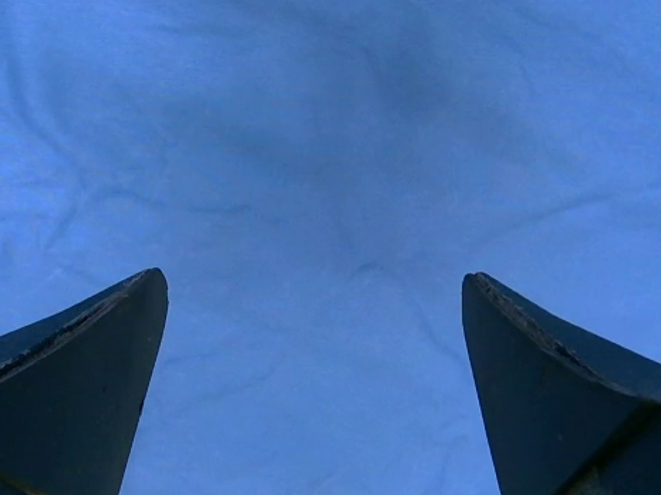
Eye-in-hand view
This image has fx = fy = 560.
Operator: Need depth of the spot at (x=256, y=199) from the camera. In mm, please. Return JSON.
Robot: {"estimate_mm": 242}
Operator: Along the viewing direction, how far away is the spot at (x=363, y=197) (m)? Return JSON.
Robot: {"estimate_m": 0.244}
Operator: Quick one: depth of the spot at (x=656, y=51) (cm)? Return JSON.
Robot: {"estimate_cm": 22.1}
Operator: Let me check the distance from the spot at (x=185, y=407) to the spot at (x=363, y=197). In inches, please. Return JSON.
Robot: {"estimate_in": 5.7}
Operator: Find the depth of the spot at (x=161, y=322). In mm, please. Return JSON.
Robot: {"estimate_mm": 149}
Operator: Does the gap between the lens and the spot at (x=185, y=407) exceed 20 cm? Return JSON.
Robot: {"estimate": true}
